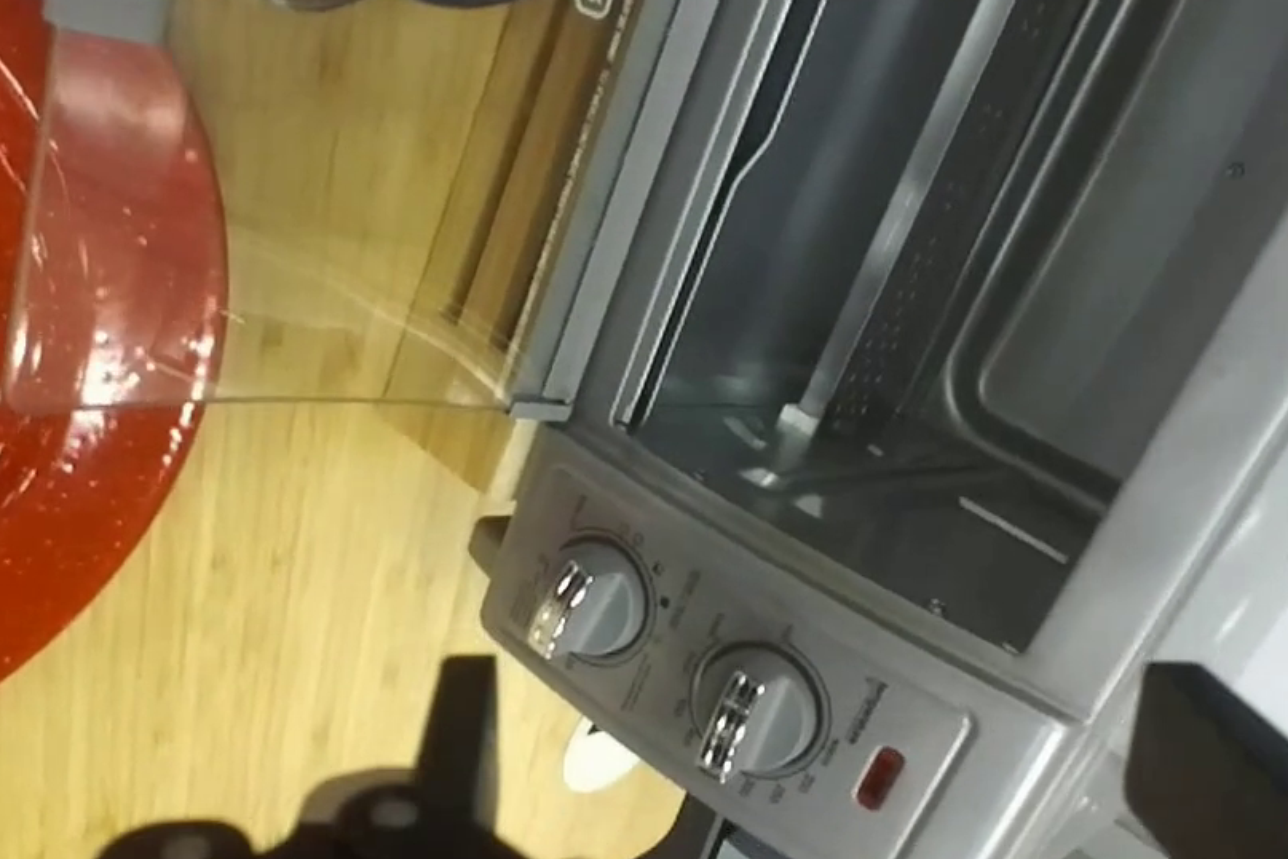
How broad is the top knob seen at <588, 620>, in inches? It's about 1.2 in across.
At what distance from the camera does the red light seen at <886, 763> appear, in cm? Approximately 32.0 cm.
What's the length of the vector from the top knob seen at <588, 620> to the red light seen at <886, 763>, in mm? Roughly 98 mm.
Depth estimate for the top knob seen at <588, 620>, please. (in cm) About 35.8 cm from the camera.
